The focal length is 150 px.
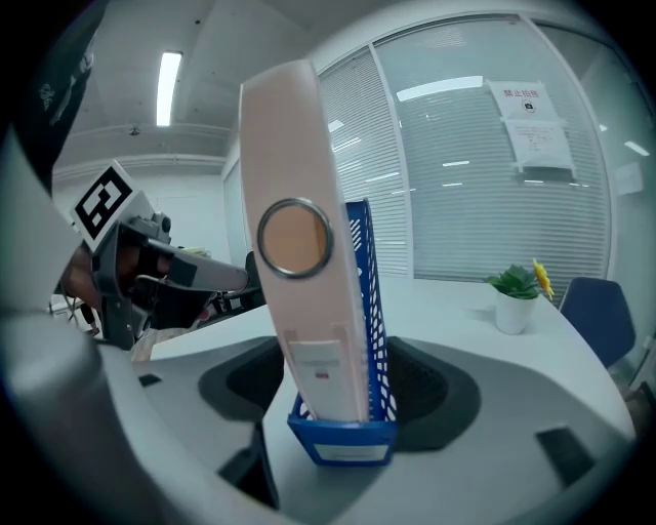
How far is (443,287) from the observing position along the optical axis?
2.038 ft

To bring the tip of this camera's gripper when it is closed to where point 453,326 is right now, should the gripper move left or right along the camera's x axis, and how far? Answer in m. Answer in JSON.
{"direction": "right", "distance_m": 0.371}

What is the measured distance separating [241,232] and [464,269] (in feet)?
10.38

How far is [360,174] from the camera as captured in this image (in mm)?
964

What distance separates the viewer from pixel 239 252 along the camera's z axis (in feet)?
9.68

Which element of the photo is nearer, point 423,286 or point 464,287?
point 464,287

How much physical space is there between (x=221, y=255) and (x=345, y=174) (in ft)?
12.02

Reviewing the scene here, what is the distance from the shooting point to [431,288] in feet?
2.13

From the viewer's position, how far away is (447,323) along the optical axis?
37.6cm

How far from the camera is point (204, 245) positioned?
314.8 centimetres

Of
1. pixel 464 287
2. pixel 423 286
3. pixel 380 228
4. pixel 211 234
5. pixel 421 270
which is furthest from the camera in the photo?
pixel 211 234

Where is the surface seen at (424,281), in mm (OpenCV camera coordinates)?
(526, 134, 757)

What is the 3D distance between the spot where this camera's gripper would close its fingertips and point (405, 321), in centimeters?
45.2

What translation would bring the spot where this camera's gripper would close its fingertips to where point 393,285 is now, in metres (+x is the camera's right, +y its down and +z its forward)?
(0.363, 0.104, 0.697)

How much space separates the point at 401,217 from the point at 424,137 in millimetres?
493

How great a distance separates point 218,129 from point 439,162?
181.54 inches

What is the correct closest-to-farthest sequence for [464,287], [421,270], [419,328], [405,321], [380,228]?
[419,328] < [405,321] < [464,287] < [421,270] < [380,228]

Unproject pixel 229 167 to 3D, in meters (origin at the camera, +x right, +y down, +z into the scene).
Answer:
(-2.191, -1.978, 2.799)

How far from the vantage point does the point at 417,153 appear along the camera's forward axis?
705 millimetres

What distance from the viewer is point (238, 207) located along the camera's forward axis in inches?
104.30

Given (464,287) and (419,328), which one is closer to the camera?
(419,328)

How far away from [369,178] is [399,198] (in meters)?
0.24

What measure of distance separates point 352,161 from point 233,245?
322.2 cm

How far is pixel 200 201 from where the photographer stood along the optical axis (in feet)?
9.96

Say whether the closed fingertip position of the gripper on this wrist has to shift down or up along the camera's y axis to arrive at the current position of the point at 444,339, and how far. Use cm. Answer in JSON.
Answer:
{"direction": "down", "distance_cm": 16.2}

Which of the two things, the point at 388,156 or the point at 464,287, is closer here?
the point at 464,287

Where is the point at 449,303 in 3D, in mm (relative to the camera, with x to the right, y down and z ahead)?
(458, 174, 483)
